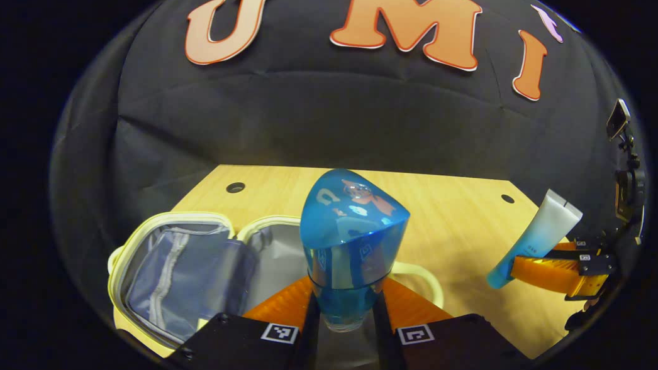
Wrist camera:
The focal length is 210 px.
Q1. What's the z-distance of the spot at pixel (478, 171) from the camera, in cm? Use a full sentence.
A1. The range from the camera to the spot at pixel (478, 171) is 55.9 centimeters.

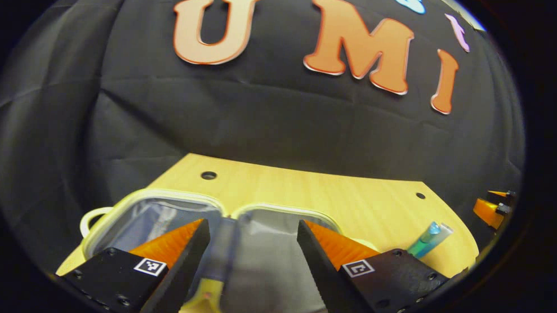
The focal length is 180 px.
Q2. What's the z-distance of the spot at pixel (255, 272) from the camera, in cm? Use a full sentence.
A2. The range from the camera to the spot at pixel (255, 272) is 21.6 centimeters.

